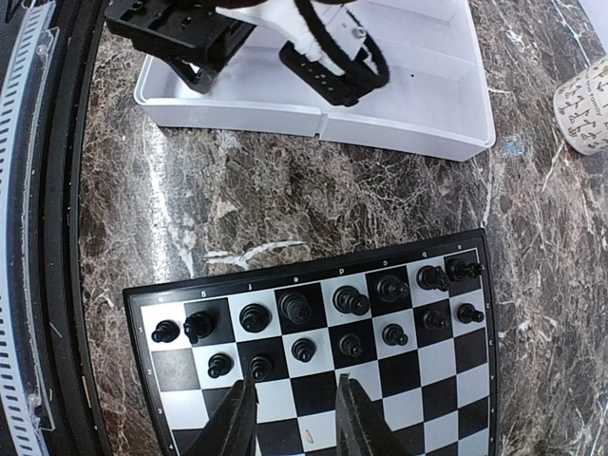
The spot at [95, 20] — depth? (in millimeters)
It's about 249 mm away.
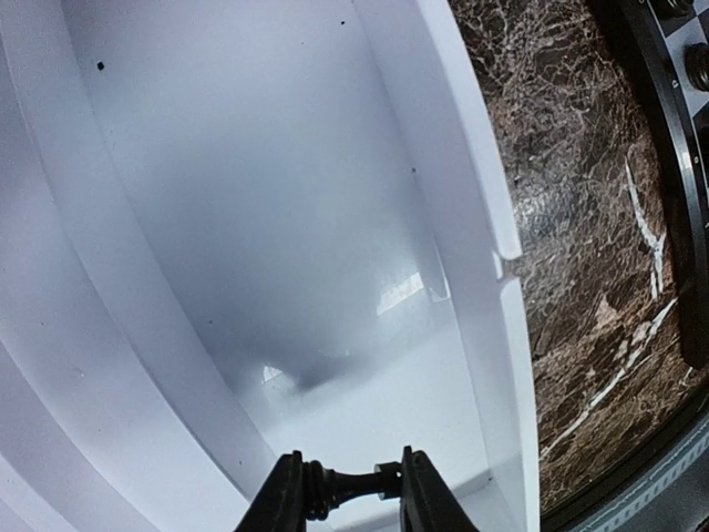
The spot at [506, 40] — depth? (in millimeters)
It's about 95 mm away.
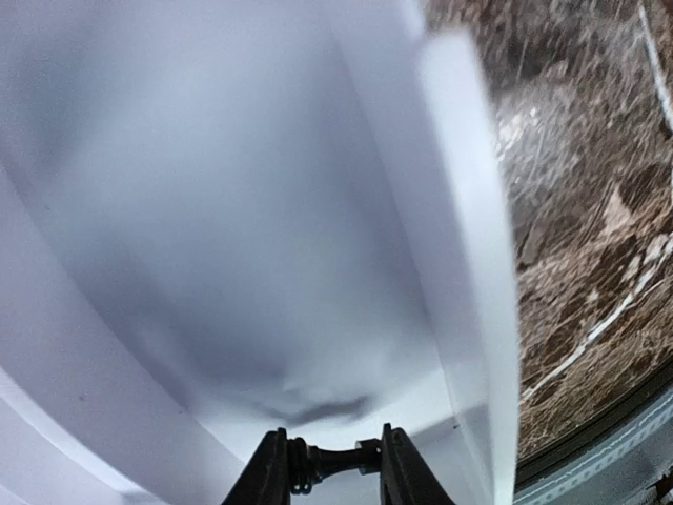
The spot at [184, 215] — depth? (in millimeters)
It's about 69 mm away.
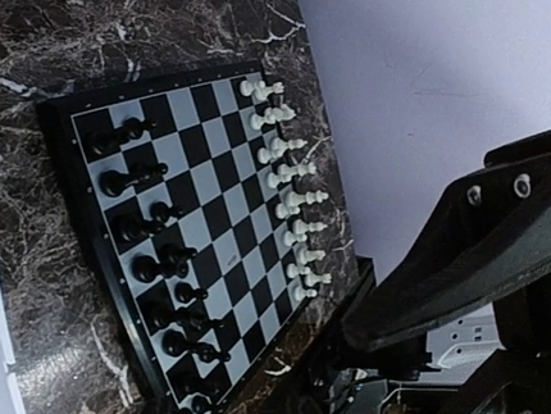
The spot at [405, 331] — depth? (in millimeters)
It's about 95 mm away.
